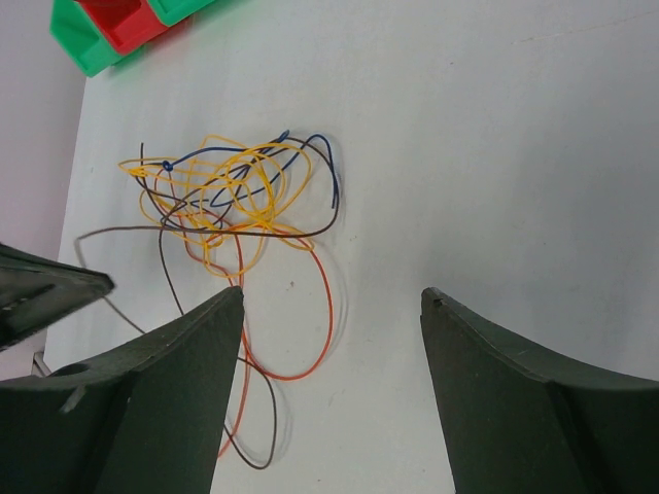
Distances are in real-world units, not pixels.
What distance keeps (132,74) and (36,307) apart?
36.8cm

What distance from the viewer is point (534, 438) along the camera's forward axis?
0.214ft

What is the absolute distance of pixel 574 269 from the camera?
0.167m

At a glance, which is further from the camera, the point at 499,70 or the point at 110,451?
the point at 499,70

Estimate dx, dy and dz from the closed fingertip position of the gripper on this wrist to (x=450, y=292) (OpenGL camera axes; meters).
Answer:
(0.060, -0.005, -0.054)

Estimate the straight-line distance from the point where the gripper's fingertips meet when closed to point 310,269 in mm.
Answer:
122

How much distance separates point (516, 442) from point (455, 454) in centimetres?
4.2

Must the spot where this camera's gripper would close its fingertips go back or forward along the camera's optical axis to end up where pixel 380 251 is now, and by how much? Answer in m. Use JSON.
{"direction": "forward", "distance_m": 0.085}

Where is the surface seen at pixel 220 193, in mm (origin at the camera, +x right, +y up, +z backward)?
(-99, 49, -351)

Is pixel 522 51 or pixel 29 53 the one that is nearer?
pixel 522 51

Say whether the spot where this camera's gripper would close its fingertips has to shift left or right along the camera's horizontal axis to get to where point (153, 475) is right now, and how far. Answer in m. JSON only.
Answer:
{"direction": "left", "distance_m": 0.034}

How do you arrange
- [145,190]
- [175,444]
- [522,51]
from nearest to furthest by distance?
[175,444], [522,51], [145,190]

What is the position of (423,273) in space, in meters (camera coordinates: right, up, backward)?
(0.047, -0.012, -0.214)

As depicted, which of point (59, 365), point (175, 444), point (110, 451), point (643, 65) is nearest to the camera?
point (110, 451)

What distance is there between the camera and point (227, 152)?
35.1 cm

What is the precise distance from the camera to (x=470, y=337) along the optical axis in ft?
0.316

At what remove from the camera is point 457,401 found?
0.106 metres

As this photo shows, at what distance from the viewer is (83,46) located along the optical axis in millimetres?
546

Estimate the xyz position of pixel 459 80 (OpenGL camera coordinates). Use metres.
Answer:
(0.066, 0.089, -0.212)

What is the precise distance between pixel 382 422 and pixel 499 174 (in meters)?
0.145

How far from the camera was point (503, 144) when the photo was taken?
0.633 ft

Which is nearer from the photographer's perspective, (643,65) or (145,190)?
(643,65)

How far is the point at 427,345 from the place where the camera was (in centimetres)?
14.1

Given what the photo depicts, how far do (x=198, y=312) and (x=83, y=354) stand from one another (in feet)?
1.771

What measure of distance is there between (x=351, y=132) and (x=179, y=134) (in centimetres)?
23.7

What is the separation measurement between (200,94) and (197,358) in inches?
14.17

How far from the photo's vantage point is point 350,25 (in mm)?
269
